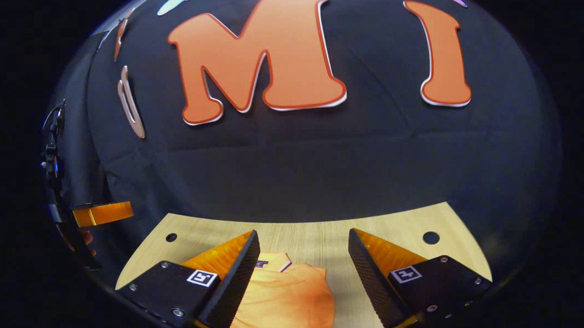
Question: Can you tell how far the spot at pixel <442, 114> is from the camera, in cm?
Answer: Roughly 25.0cm from the viewpoint.

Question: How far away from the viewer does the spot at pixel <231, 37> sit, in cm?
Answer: Depth: 22.2cm.

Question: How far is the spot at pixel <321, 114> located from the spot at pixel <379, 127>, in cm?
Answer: Around 11.5cm.

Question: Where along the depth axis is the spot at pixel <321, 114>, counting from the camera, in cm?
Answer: Its depth is about 30.0cm.

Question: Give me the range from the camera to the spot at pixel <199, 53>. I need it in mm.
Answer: The camera is 243mm from the spot at pixel <199, 53>.

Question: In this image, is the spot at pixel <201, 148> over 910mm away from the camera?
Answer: no

